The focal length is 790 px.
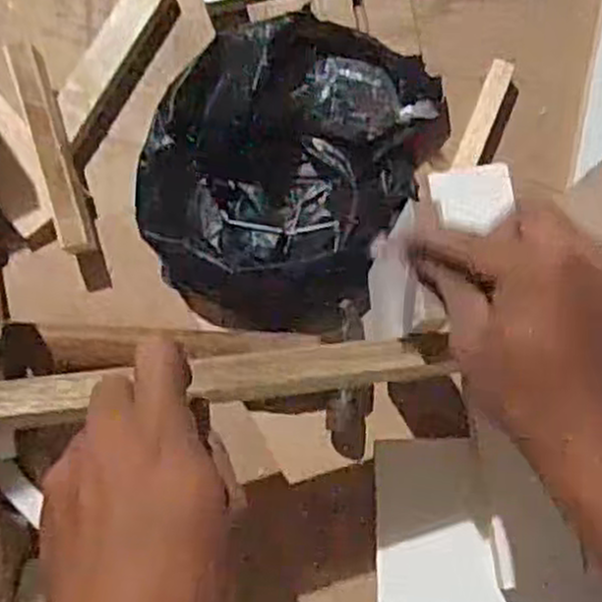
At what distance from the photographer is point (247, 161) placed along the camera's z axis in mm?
566

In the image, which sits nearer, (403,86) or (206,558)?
(206,558)

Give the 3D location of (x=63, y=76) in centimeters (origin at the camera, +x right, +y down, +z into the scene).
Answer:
(-16.7, -15.9, 60.1)

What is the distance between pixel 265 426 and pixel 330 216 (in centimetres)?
15.7

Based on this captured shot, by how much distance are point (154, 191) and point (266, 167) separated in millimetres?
78

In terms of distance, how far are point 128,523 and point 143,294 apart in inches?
11.37

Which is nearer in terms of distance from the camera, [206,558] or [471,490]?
[206,558]

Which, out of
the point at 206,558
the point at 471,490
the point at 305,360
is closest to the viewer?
the point at 206,558

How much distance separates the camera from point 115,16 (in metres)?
0.598

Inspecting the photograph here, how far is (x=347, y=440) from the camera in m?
0.565

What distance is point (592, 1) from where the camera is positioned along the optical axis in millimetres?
592

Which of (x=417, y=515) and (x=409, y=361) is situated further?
(x=417, y=515)

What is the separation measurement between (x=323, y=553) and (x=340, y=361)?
0.193 m

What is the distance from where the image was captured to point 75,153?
0.588 m

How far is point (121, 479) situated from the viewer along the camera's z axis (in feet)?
1.011

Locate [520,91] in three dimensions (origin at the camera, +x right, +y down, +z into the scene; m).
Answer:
(0.167, -0.158, 0.596)

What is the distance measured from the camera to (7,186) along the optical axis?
0.580 metres

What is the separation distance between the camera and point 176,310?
1.889 feet

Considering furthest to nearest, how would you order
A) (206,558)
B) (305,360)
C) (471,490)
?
1. (471,490)
2. (305,360)
3. (206,558)

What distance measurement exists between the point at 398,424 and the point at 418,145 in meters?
0.204

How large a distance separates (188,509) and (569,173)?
0.399 metres

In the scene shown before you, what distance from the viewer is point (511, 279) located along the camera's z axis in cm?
34.1

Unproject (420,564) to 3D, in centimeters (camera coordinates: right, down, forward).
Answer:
(8.4, 18.6, 54.1)
